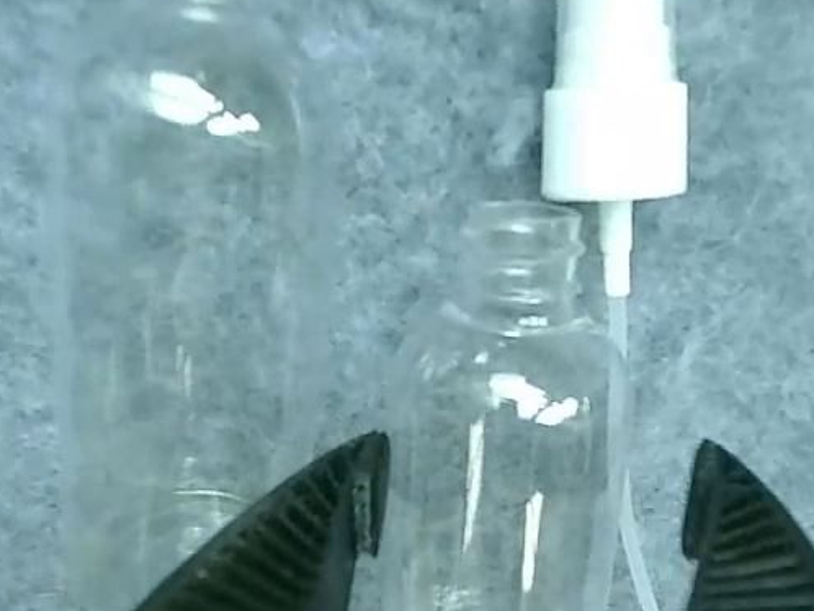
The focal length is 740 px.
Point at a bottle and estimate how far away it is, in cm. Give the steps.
Pixel: (192, 319)
Opposite edges: (58, 274), (321, 271)
Apparent size = sqrt((321 - 58)^2 + (274 - 271)^2) = 263 px
Physical size: about 5.1 cm
Depth = focal length * physical size / apparent size = 740 * 5.1 / 263 = 14.3 cm
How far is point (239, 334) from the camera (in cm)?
14.3
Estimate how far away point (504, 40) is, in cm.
12.4
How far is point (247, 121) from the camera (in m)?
0.131
